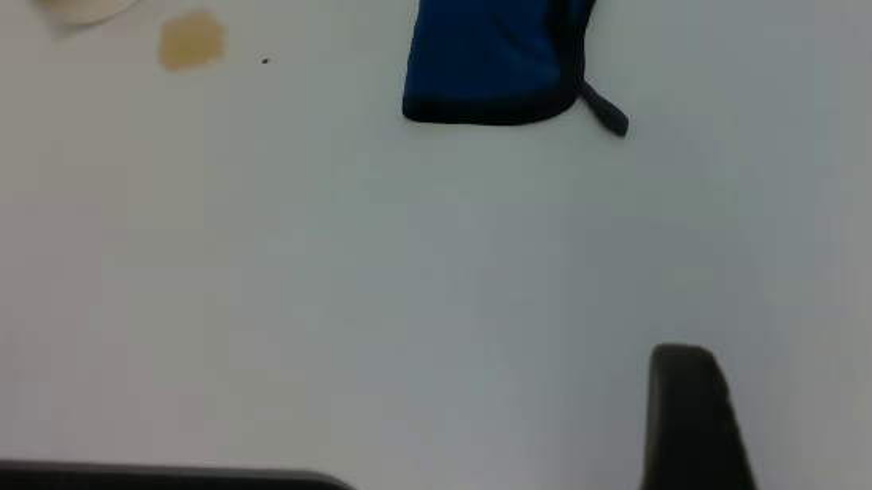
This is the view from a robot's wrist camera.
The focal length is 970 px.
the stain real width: 4.1 cm
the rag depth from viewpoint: 57.7 cm
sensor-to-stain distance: 60.0 cm
